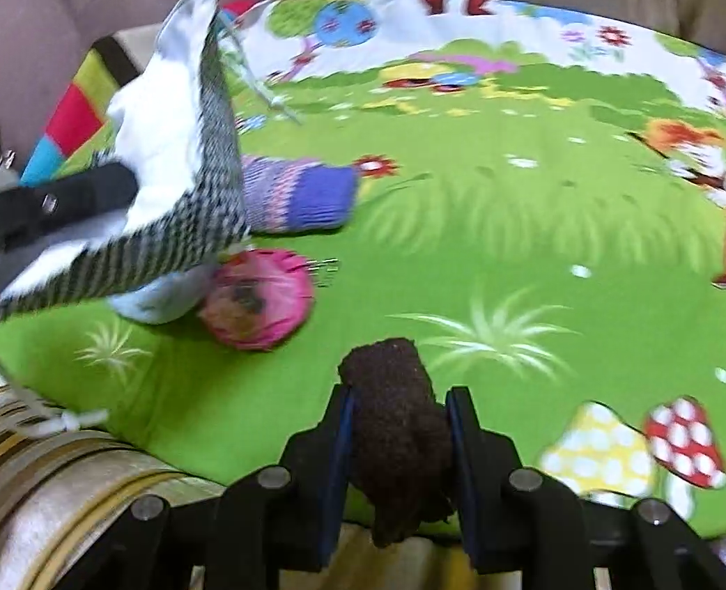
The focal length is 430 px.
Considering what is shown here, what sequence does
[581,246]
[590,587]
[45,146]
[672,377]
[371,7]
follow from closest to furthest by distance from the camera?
[590,587]
[672,377]
[581,246]
[45,146]
[371,7]

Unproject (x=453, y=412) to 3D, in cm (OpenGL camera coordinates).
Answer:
(2.2, -3.0, -10.4)

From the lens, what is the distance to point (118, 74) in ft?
1.333

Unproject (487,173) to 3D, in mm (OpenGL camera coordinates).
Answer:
(99, 98, -326)

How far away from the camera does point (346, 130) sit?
15.50 inches

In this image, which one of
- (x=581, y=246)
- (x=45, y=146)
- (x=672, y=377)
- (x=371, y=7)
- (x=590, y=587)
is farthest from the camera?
(x=371, y=7)

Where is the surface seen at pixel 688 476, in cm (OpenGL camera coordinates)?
(16.7, -9.8, -16.2)

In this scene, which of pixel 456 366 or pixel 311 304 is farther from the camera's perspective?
pixel 311 304

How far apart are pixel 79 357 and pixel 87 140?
0.268m

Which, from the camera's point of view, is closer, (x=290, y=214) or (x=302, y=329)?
(x=302, y=329)

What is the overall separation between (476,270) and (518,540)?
216mm

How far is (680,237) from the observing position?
0.259m

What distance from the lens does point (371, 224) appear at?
0.303 meters

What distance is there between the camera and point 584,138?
349 mm

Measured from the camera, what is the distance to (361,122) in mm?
401

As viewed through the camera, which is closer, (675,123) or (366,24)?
(675,123)

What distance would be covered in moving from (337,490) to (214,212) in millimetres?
93

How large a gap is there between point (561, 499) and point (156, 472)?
0.649ft

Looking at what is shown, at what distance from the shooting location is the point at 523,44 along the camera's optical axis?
48.2 centimetres

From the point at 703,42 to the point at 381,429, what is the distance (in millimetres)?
693

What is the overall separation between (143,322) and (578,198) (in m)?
0.327

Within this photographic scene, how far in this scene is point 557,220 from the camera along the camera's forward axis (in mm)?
284

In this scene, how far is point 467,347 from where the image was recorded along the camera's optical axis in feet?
0.766
